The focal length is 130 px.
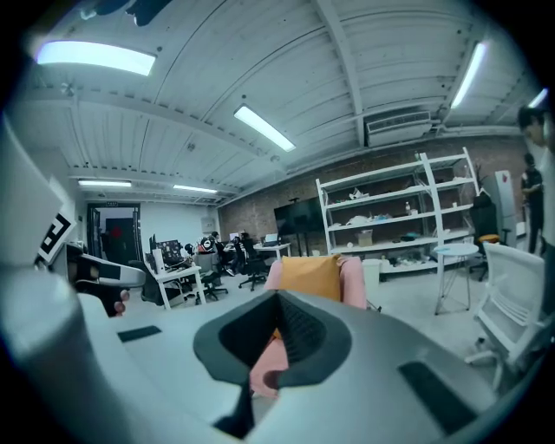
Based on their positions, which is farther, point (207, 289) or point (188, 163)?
point (188, 163)

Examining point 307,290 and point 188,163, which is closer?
point 307,290

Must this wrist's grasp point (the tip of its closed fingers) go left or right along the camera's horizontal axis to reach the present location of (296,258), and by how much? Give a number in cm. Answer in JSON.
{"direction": "right", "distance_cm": 11.8}

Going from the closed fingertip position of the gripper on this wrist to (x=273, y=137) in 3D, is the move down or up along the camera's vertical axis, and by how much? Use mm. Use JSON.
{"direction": "up", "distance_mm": 1380}

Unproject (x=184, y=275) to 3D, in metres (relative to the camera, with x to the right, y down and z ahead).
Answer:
(-1.199, 0.643, 1.387)

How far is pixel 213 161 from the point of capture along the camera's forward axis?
8.838 ft

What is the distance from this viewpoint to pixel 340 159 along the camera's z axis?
268.3 centimetres

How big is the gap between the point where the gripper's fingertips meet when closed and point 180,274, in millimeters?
1834

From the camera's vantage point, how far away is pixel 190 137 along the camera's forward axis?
174.4cm

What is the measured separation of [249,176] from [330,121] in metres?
2.717

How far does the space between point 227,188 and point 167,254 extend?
128.25 inches

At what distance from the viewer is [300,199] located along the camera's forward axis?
3377 mm

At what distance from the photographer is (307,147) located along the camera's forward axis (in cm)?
275.6

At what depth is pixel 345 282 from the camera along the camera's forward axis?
0.666m

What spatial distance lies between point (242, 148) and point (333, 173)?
6.888 ft

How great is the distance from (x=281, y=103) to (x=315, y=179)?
6.427 feet

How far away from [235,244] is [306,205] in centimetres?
171.9

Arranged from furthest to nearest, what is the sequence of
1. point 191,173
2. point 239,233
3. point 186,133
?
point 239,233 > point 191,173 > point 186,133

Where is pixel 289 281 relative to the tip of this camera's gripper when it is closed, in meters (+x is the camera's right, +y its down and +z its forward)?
(0.067, 0.281, 0.626)

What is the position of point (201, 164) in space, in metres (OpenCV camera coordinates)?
(-1.817, -1.419, 2.659)

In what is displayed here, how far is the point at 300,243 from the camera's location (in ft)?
10.821

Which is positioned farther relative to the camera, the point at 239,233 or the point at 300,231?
the point at 239,233

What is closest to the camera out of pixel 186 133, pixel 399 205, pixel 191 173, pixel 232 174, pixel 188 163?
pixel 186 133

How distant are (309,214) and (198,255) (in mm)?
2457

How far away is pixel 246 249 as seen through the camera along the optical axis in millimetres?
3237

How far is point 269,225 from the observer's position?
13.073 ft

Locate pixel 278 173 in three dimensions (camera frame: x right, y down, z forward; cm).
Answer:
(-0.5, -150.5, 366.0)
